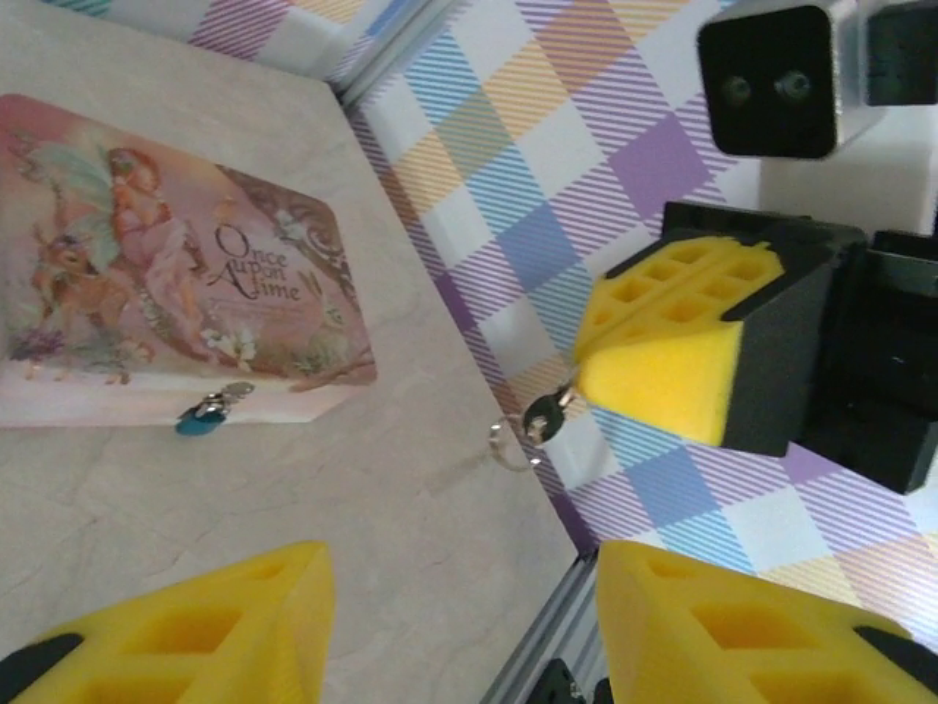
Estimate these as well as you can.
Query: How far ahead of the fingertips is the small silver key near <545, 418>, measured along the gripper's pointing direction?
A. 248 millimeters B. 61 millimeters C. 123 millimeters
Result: B.
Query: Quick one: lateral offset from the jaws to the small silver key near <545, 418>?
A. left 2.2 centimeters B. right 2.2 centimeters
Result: B.
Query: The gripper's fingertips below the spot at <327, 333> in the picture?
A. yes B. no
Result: A.
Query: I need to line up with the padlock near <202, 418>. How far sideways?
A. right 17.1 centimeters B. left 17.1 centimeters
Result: B.
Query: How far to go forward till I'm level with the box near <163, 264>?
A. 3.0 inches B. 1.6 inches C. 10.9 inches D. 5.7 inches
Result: C.
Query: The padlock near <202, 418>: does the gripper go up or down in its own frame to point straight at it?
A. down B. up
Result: A.
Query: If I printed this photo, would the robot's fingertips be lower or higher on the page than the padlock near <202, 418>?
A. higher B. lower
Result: B.
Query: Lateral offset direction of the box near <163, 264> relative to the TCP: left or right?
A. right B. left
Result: B.
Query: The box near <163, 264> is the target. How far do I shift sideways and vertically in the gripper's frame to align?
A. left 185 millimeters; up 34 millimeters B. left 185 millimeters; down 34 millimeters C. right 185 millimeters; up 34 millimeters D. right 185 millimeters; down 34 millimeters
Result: B.
